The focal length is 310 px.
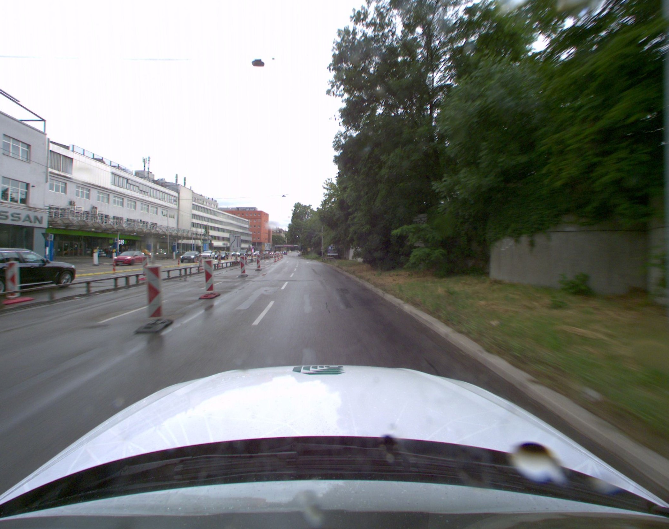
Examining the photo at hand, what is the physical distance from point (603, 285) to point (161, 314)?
32.4 ft

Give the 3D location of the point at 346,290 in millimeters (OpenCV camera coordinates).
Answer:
(409, 951, 11637)

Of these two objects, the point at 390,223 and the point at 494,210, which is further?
the point at 390,223

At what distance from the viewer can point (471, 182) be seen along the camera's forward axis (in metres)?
8.76

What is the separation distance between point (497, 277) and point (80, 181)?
62.0 metres

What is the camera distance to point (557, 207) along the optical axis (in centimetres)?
816

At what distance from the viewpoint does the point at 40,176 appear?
29.9 metres

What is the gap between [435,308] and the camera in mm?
7170

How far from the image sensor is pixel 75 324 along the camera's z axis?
252 inches

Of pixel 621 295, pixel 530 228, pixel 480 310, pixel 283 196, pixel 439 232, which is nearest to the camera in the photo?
pixel 480 310

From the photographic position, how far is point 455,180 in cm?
989

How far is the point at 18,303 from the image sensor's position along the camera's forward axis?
9.01 meters

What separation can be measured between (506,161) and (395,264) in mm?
10289

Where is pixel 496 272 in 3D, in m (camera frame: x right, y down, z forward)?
(5.07, 0.21, 10.19)

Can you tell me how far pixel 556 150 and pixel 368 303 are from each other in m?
5.63

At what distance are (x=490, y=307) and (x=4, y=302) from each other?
38.4ft

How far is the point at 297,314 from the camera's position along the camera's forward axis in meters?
7.47

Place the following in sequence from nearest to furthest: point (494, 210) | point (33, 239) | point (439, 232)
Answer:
point (494, 210) → point (439, 232) → point (33, 239)

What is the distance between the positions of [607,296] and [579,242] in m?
1.41

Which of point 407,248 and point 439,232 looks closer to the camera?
point 439,232

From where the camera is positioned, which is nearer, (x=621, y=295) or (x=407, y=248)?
(x=621, y=295)

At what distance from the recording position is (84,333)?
5.71m

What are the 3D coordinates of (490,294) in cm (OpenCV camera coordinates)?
(376, 69, 787)
